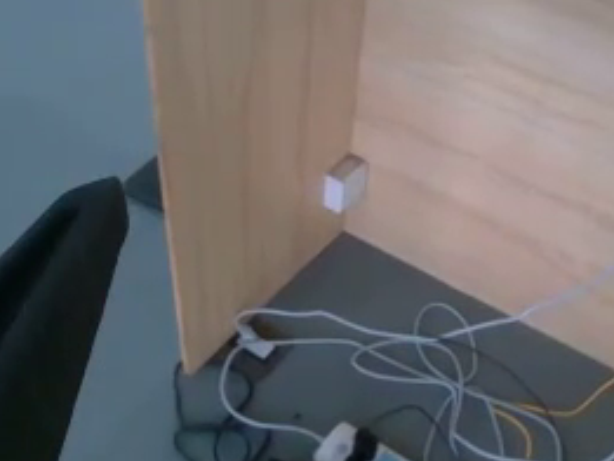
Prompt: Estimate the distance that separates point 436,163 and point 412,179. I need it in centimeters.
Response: roughly 6.7 centimeters

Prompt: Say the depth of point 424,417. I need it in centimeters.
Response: roughly 126.4 centimeters

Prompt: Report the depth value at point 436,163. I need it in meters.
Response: roughly 1.300 meters

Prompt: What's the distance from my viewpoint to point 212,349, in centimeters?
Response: roughly 134.3 centimeters

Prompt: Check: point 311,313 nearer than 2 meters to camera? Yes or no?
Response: yes

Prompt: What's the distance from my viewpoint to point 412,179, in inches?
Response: roughly 53.2 inches

